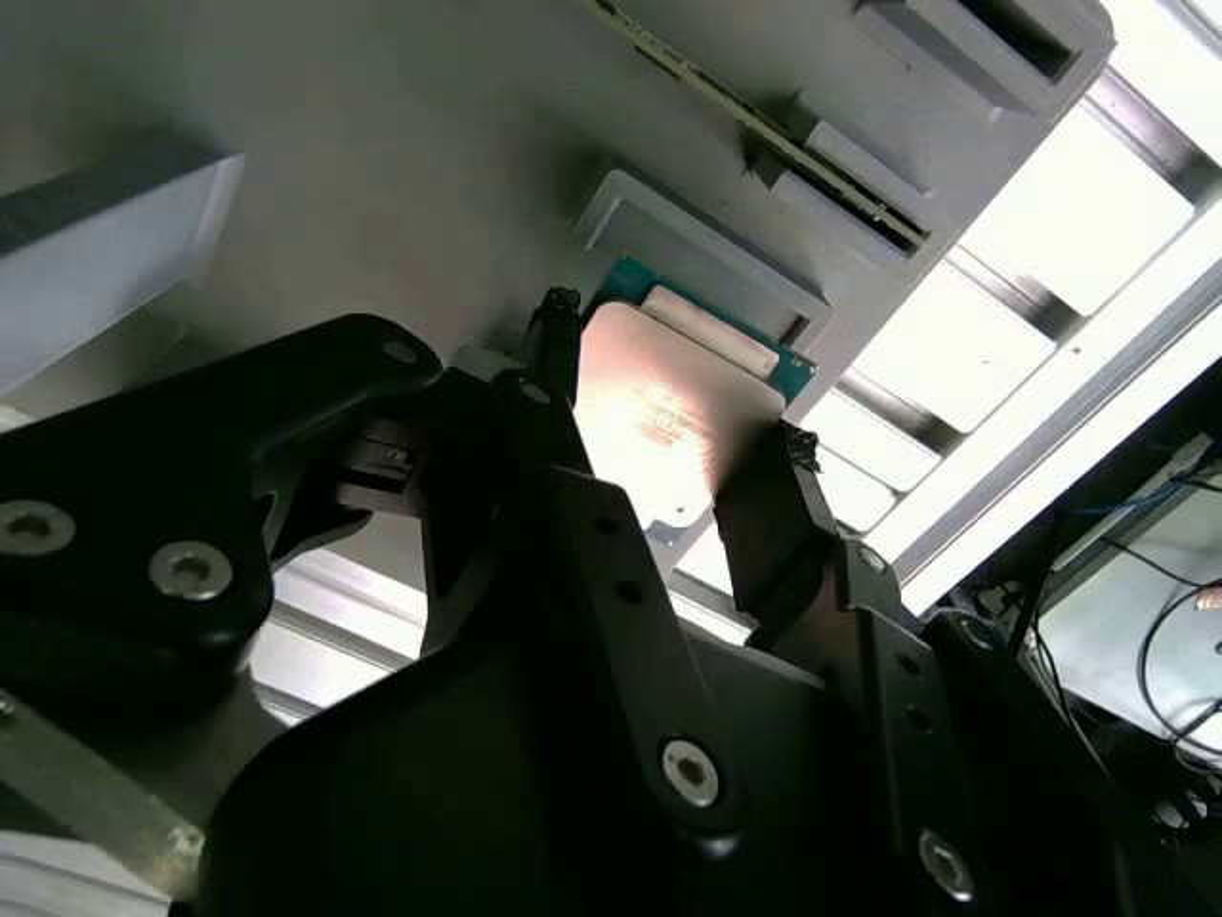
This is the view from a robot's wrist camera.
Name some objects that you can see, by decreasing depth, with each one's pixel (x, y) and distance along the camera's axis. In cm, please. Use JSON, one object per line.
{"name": "long thin circuit board", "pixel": [827, 176], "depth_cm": 13.6}
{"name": "gray metal block", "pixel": [81, 251], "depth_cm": 12.1}

